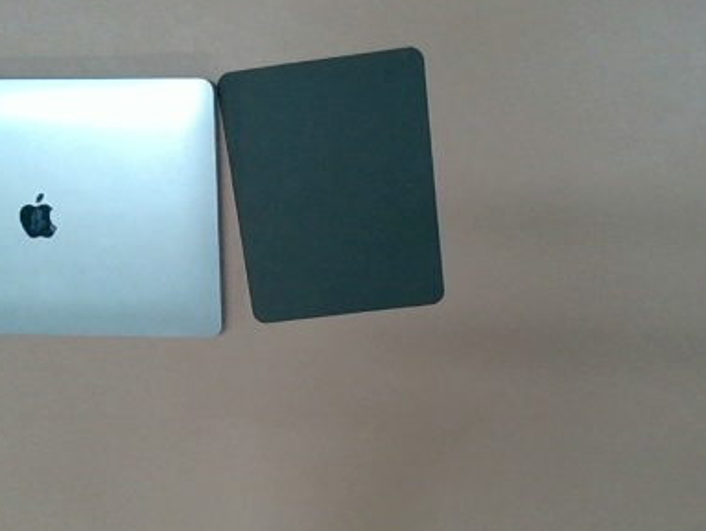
the spot at pixel (367, 144) depth: 58.5 centimeters
the spot at pixel (303, 526) z-depth: 65.4 centimeters
real distance the spot at pixel (153, 80) to the spot at pixel (100, 319): 20.5 centimeters
